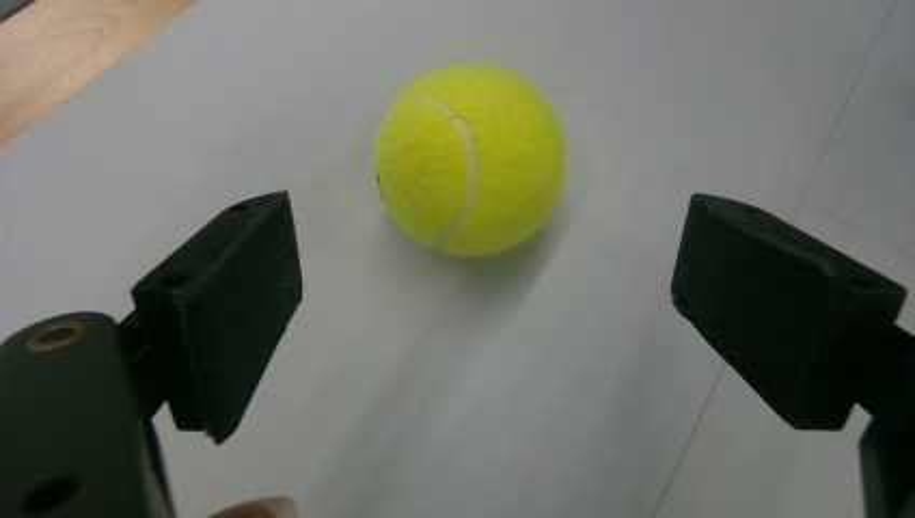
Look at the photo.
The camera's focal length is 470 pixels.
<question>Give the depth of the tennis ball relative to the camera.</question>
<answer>approximately 13.8 centimetres</answer>
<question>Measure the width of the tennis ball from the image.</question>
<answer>approximately 6.1 centimetres</answer>
